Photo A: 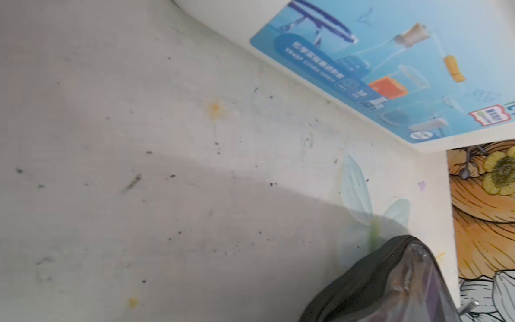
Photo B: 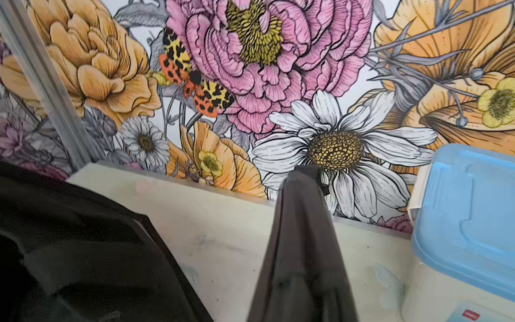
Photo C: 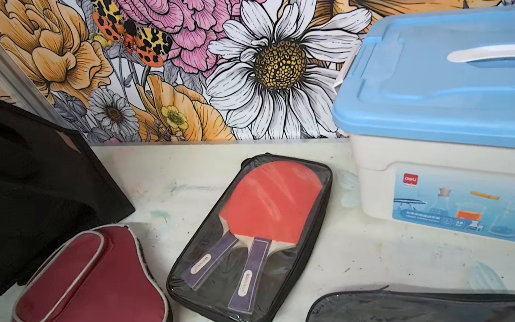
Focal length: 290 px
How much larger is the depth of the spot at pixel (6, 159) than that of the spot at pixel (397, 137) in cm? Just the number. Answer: 14.0
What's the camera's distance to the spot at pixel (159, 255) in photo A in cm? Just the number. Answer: 14.2
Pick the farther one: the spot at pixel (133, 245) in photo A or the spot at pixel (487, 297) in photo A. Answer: spot at pixel (487, 297) in photo A
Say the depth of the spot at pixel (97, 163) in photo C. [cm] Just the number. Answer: 57.9
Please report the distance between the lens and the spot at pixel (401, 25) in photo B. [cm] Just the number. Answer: 40.8
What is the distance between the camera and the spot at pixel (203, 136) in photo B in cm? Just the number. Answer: 66.2
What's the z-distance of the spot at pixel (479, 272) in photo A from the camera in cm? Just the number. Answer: 36.0
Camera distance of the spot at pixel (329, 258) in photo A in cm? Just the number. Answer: 20.1
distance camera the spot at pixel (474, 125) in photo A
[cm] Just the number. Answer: 21.6
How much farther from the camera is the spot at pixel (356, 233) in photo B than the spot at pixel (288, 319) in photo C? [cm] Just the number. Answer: 20.0
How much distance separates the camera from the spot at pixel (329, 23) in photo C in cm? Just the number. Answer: 49.1
